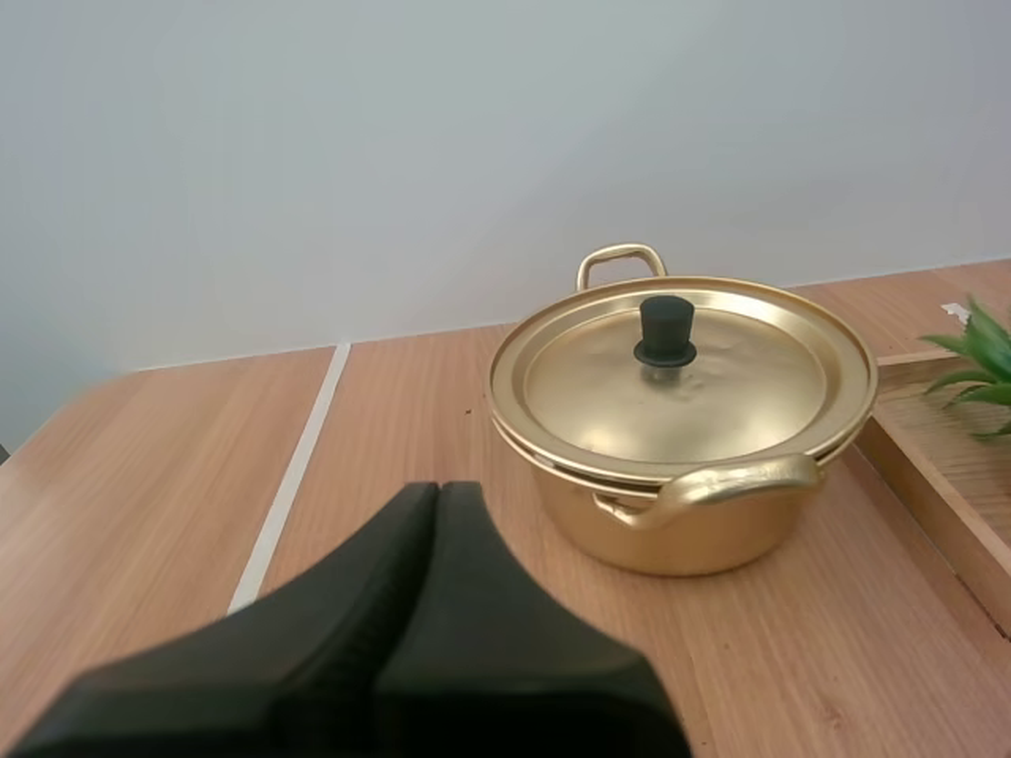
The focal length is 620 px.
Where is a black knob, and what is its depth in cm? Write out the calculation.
Location: (667, 333)
Edge pixels: (664, 296), (664, 367)
Span in the image = 367 − 296 = 71 px
Physical span ≈ 3.3 cm
Distance from the camera = focal length × physical span / span in the image = 620 × 3.3 / 71 = 28.8 cm
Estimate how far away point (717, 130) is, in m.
0.423
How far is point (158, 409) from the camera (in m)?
0.451
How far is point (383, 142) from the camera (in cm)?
42.0
